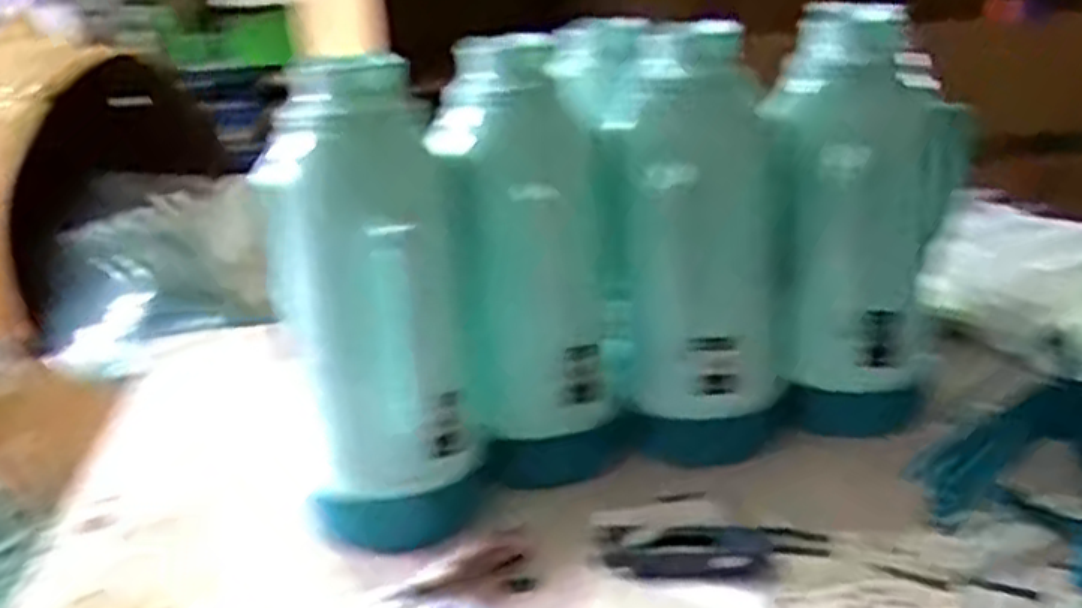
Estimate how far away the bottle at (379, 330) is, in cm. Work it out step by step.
Edges: (321, 58), (410, 551)
Actual size ≈ 40.5 cm
Size in the image = √((410 − 321)² + (551 − 58)²) = 501 px
Focal length ≈ 1010 px
Depth = focal length × actual size ÷ size in the image = 1010 × 40.5 ÷ 501 = 81.6 cm
